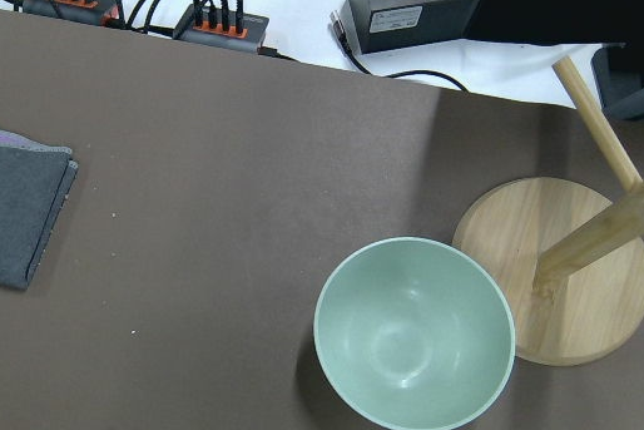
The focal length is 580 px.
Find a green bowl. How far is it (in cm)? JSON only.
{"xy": [416, 331], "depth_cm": 43.9}
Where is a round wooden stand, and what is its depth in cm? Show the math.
Position in the image: (569, 325)
Edge pixels: (513, 182), (611, 351)
Span in the image = √((611 − 513)² + (351 − 182)²) = 195 px
Real span ≈ 14.8 cm
Distance = focal length × real span ÷ span in the image = 580 × 14.8 ÷ 195 = 44.0 cm
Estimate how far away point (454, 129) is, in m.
0.50
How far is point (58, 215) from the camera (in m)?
0.49
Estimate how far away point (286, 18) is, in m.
0.66
